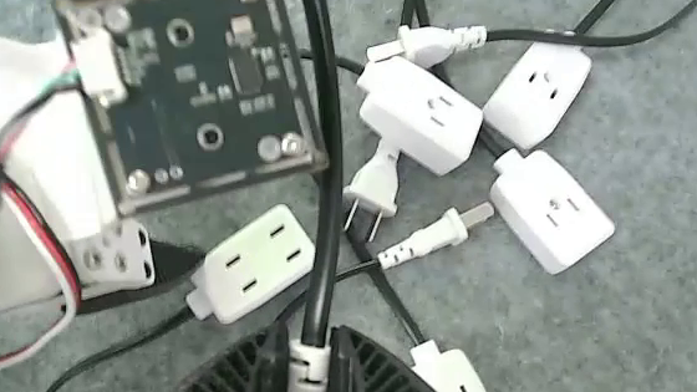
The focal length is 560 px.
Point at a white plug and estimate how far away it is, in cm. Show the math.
Location: (547, 208)
Opposite edges: (504, 155), (586, 254)
Size in the image = √((586 − 504)² + (254 − 155)²) = 129 px
True size ≈ 5.6 cm
Depth = focal length × true size ÷ size in the image = 560 × 5.6 ÷ 129 = 24.3 cm
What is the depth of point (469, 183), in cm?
26.5
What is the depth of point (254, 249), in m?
0.23
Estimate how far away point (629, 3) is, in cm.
28.3
